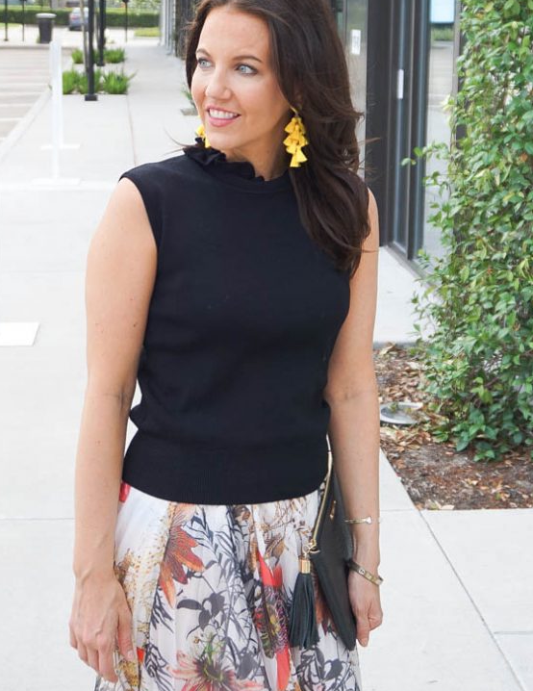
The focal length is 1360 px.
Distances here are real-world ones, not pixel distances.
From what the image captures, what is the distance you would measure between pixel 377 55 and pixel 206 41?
25.3ft

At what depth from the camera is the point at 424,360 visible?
623cm

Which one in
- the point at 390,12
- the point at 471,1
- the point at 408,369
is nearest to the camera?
the point at 471,1

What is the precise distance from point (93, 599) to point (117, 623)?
6 centimetres

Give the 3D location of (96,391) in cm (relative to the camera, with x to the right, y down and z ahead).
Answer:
(-27, 7, 215)

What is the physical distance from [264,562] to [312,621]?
0.12 m

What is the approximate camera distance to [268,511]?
2.18m

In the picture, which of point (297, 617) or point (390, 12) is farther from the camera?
point (390, 12)

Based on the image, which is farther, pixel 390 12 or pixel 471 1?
pixel 390 12

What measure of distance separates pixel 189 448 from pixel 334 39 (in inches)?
27.5

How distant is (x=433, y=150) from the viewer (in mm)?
5867

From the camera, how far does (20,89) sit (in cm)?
2759

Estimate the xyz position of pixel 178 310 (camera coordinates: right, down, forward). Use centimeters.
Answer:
(-14, -5, 210)

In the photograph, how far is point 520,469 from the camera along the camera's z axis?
5316 mm

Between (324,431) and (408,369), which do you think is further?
(408,369)

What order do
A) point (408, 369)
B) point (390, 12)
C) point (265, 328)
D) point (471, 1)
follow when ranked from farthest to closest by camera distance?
point (390, 12) → point (408, 369) → point (471, 1) → point (265, 328)

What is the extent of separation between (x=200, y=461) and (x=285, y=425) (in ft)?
0.48

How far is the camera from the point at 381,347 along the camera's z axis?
7.12 meters

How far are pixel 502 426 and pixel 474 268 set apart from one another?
0.65 m

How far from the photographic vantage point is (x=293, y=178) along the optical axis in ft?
7.25

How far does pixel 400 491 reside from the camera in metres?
5.17

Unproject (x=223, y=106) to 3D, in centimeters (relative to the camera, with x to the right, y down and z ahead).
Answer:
(-7, -38, 214)

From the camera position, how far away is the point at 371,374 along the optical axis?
2.42m
